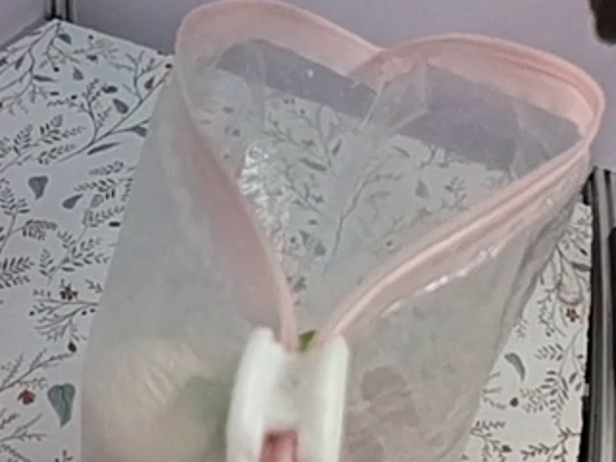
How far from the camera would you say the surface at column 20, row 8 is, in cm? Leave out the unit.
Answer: 75.8
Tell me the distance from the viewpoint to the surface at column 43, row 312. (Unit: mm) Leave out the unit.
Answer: 462
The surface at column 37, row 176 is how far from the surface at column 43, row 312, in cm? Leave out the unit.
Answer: 16.1
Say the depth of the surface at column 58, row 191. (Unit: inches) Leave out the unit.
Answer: 21.9
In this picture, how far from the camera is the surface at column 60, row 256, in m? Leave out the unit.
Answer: 0.504
